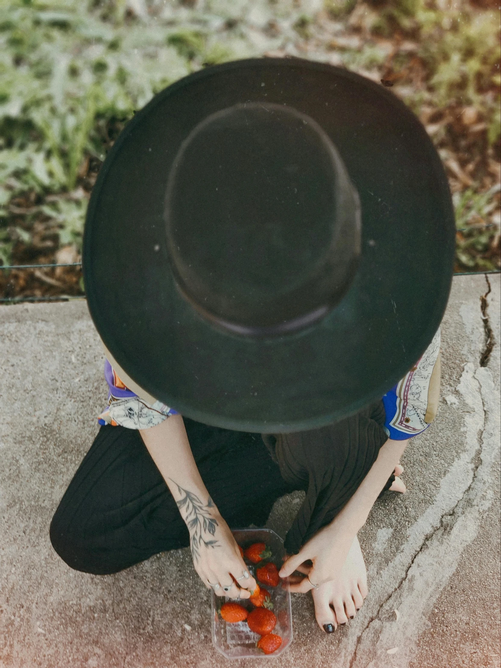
How far apart are the black wide-brim hat located at (270, 245) and the plastic berry carton located at (279, 597) in real space, point to point?
62.3 cm.

How far back from the lens is the black wide-brim hat?
63.7 cm.

How distant is the black pants located at (232, 476) from pixel (77, 115)?
72.3 cm.

